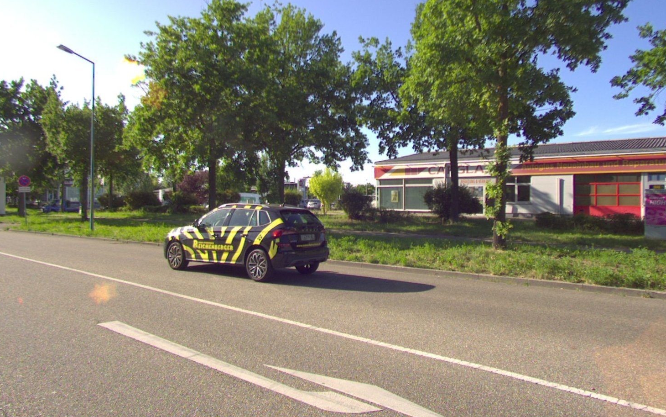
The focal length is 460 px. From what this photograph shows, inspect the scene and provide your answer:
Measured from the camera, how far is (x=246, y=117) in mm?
17433

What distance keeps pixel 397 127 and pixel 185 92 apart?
1014cm

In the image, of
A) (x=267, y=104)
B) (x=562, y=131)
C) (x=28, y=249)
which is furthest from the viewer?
(x=267, y=104)

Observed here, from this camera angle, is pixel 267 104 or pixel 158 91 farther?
pixel 267 104

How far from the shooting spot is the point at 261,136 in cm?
1820

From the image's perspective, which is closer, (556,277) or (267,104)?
(556,277)

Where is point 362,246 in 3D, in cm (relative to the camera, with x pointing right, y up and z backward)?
(58, -73, -910)

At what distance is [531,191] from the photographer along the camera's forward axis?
30.0 meters

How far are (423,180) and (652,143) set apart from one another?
14461 millimetres

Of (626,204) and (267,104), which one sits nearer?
(267,104)

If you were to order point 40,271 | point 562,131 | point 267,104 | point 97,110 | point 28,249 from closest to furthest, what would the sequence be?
point 40,271, point 28,249, point 562,131, point 267,104, point 97,110

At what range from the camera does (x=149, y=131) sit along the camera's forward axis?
1910cm

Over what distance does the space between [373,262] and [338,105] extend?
1633 centimetres

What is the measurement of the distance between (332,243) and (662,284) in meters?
6.11

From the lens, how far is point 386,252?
12563 millimetres

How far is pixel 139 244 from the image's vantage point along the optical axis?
17.7 meters

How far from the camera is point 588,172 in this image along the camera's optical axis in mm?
27958

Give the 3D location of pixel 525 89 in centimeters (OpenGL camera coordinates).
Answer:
(449, 270, -1062)

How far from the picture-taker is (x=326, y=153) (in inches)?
971

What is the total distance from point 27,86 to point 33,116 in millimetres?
5137

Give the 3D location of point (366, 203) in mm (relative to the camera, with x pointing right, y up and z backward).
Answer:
(1899, 304, -26050)

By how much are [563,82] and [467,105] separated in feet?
11.8

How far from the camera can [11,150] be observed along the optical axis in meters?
36.1
